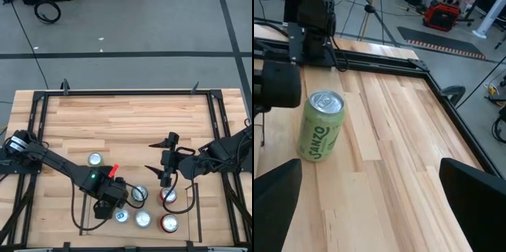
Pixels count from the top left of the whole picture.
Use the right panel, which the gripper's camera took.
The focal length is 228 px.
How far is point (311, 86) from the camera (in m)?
0.56
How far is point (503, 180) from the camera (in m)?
0.08
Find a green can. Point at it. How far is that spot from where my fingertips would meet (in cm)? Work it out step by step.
Where the fingertips would meet: at (374, 166), depth ≈ 10.9 cm
Green can: at (320, 126), depth ≈ 33.9 cm
Forward = object depth - fingertip depth = 33.9 - 10.9 = 23.0 cm
Right of the fingertips ≈ -5.7 cm
Down from the fingertips ≈ -2.1 cm
Straight-line distance = √(forward² + right² + down²) = √(23.0² + (-5.7)² + (-2.1)²) = 23.8 cm
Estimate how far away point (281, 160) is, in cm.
39.4
